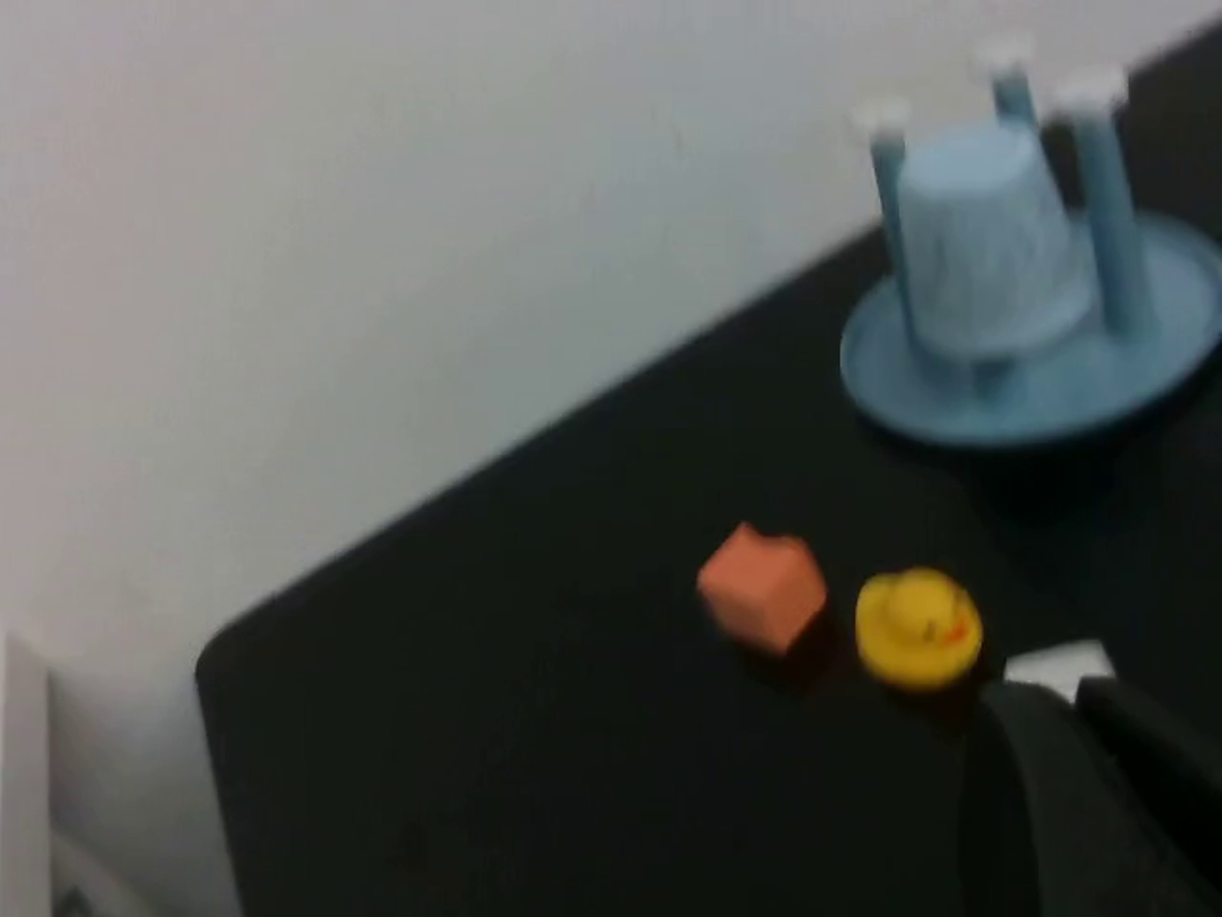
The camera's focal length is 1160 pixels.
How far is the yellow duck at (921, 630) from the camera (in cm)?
47.9
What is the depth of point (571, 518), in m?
0.661
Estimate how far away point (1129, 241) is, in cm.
55.9
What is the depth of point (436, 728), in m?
0.572
